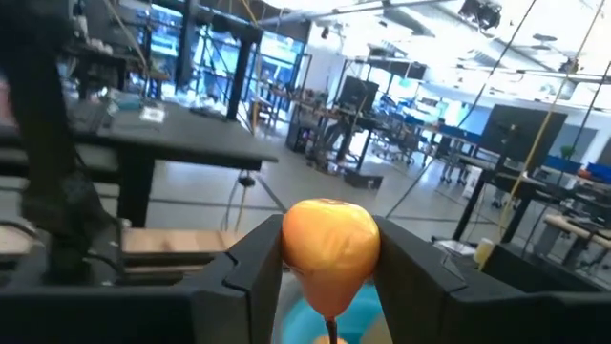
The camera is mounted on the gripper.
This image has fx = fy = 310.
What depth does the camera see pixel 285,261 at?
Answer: Pixel 285,261 sits about 0.3 ft away.
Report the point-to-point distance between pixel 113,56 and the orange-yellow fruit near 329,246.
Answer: 12.9 ft
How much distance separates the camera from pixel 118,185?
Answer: Approximately 2.6 ft.
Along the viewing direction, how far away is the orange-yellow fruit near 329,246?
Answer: Roughly 0.3 ft from the viewpoint.
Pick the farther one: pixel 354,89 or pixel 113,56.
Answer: I think pixel 354,89.
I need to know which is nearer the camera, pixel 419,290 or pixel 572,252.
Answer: Going with pixel 419,290.
